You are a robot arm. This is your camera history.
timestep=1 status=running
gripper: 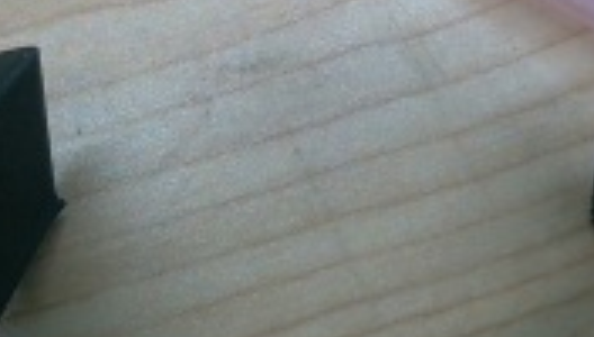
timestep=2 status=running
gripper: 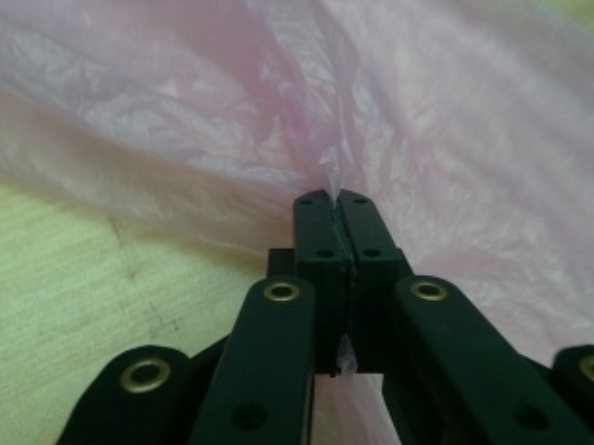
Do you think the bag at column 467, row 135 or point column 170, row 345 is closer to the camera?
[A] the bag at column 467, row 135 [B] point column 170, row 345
B

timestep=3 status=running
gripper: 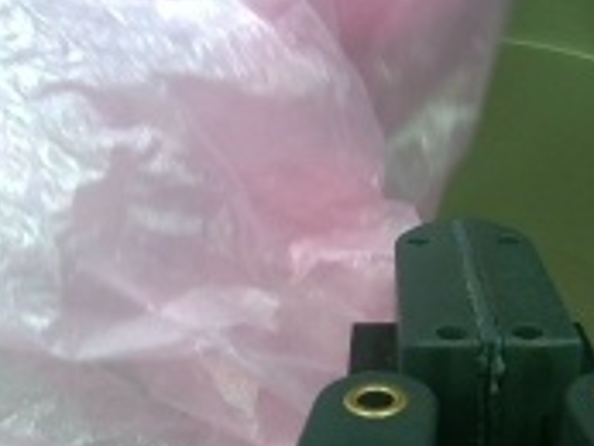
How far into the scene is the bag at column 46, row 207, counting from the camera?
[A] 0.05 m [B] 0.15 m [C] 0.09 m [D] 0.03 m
B

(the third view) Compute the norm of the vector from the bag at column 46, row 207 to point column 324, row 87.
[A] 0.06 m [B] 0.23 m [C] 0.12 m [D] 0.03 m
A

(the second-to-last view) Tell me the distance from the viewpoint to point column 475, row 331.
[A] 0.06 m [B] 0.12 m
A

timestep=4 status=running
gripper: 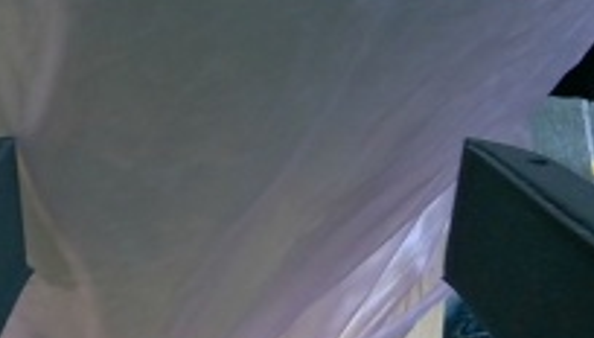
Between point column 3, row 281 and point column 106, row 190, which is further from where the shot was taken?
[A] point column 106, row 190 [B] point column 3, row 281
A

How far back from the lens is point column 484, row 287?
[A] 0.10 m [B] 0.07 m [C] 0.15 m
A

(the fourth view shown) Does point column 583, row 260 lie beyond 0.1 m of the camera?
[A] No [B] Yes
A

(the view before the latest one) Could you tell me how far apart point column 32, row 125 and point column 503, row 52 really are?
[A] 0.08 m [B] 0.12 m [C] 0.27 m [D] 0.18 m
B

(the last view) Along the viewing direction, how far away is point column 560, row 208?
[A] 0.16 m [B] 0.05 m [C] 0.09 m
C

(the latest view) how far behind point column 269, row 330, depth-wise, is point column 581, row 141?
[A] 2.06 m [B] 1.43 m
B

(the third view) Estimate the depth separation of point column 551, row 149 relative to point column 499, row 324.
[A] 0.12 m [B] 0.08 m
A

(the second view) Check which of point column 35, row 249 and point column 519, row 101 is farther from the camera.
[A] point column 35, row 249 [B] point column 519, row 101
B

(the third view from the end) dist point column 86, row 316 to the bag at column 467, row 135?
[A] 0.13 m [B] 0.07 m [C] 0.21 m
A

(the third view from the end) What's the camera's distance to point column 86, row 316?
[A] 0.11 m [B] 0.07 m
A

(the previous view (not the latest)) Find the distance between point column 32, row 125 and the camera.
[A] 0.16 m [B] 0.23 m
A

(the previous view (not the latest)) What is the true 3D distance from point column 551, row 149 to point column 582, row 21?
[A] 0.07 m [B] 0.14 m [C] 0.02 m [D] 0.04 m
D

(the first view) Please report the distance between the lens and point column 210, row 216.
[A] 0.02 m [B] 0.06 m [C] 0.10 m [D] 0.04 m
C

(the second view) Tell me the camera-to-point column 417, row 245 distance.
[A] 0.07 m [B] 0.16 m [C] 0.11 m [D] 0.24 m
C

